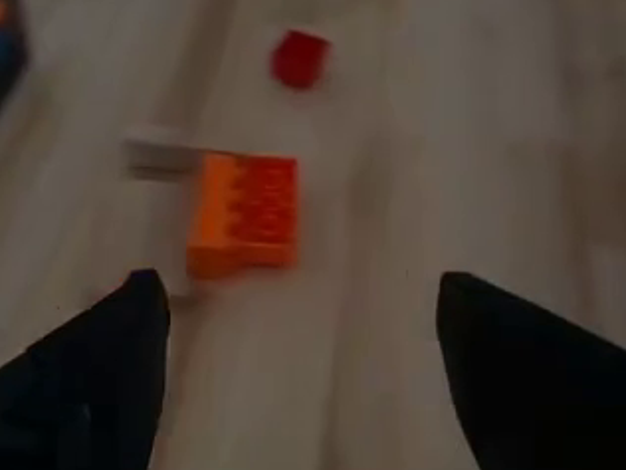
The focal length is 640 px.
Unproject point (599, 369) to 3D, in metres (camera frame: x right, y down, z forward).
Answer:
(0.031, 0.015, 0.074)

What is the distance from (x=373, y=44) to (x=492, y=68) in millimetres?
88

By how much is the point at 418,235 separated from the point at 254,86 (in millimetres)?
158

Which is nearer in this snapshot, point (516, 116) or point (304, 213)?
point (304, 213)

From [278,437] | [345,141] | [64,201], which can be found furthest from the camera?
[345,141]

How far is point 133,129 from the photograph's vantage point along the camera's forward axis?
38.0cm

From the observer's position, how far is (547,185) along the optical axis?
41.4cm

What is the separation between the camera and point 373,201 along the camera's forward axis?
39.5 cm

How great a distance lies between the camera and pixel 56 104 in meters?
0.418

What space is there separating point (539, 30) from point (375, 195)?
0.726ft

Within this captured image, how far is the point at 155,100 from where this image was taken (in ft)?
1.407

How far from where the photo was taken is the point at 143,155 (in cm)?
38.1

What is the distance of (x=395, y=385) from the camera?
1.079ft

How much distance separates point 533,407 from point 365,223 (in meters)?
0.305

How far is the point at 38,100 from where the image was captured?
0.420 m

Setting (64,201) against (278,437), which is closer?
(278,437)

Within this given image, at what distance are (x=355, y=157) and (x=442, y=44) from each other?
138mm

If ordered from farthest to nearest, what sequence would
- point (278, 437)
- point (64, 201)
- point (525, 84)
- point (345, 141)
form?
1. point (525, 84)
2. point (345, 141)
3. point (64, 201)
4. point (278, 437)

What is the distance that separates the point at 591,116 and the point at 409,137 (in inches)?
5.17

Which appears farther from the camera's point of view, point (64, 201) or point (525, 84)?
point (525, 84)

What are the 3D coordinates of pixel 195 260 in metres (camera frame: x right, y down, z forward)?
(-0.063, 0.013, 0.338)

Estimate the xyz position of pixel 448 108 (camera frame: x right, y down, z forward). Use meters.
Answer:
(0.092, -0.088, 0.448)

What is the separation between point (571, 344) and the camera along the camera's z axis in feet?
0.268
